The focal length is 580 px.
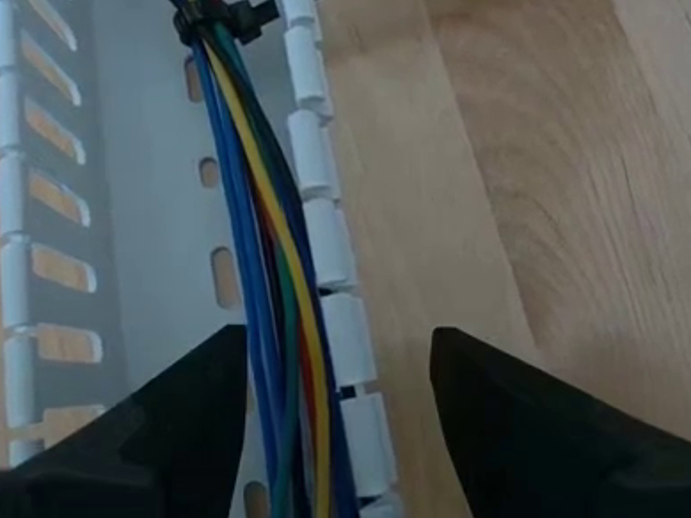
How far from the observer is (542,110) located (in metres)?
0.137

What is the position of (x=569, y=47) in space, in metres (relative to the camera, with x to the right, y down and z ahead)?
(0.053, -0.051, 0.141)

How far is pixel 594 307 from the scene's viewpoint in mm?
128

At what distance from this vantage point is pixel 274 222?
0.110 meters

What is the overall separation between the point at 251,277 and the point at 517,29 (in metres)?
0.089

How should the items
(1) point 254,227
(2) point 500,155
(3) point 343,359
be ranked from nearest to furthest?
(3) point 343,359 < (1) point 254,227 < (2) point 500,155

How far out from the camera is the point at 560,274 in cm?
12.9

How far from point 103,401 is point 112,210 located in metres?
0.045

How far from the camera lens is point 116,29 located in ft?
0.455

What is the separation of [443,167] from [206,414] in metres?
0.083

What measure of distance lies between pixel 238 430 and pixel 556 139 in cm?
9.6

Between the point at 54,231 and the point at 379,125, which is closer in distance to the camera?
the point at 54,231

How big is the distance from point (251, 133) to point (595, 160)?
78 millimetres

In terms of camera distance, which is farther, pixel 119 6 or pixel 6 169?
pixel 119 6

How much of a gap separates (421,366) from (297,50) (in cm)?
7.0

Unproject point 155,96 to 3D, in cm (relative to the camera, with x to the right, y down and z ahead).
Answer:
(-4.6, -3.9, 13.5)

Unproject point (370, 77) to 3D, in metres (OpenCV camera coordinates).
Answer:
(0.006, -0.044, 0.139)

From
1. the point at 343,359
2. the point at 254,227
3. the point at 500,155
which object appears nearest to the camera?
the point at 343,359

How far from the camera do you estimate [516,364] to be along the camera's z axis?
91mm

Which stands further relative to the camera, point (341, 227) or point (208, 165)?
point (208, 165)

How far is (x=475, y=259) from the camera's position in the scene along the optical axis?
129mm

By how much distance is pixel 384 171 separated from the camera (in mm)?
134

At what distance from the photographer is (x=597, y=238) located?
0.429 feet
